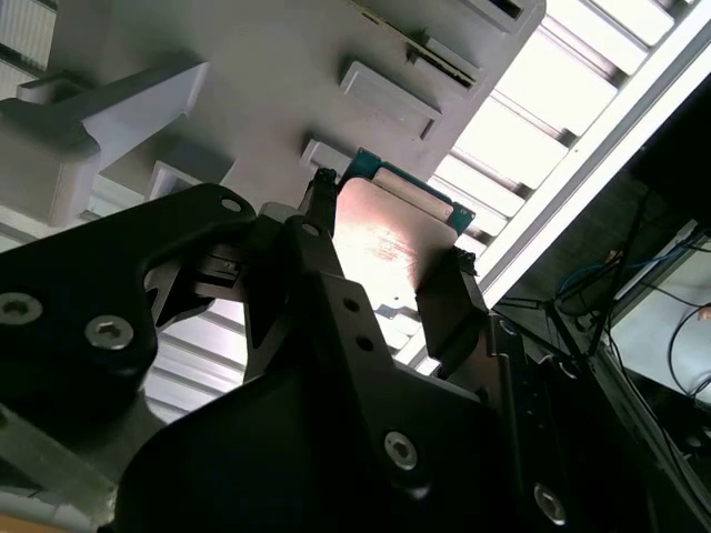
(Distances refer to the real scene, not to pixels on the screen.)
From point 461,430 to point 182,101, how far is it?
222 millimetres

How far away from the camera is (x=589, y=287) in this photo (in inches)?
49.32

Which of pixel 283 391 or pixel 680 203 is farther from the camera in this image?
pixel 680 203

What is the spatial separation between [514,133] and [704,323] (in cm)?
135.8

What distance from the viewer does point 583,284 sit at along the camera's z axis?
123.3cm

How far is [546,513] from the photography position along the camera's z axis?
0.064 metres

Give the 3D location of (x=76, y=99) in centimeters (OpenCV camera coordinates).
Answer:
(-9.1, -5.4, 14.3)

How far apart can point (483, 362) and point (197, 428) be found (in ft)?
0.227

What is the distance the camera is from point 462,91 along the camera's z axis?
0.222 metres

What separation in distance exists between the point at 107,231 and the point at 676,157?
1296 mm

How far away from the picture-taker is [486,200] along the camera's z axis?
0.287 metres

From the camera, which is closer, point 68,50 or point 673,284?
point 68,50

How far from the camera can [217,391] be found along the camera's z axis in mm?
386

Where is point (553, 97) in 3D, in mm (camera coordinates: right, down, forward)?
(115, -96, 251)

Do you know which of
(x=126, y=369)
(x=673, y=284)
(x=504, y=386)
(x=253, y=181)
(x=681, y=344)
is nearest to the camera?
(x=126, y=369)

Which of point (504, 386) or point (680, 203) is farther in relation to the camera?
point (680, 203)

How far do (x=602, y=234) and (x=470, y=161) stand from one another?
117.6 cm

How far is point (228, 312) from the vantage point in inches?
13.34

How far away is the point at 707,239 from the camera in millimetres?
1095

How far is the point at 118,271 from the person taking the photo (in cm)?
7.5

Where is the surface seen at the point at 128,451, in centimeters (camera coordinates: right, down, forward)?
(-3.1, 2.6, 6.0)

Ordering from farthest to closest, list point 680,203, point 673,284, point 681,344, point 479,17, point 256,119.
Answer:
point 681,344, point 673,284, point 680,203, point 256,119, point 479,17

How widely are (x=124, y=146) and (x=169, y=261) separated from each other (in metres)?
0.118
